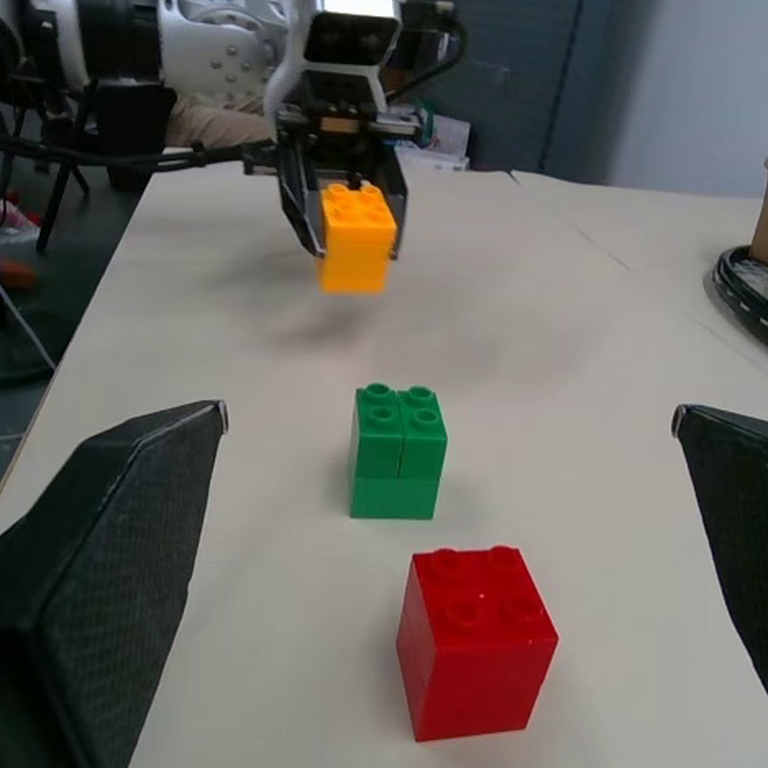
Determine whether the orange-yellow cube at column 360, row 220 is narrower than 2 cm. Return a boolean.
False
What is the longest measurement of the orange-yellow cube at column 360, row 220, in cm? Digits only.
5.0
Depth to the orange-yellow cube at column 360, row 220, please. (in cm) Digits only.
30.4
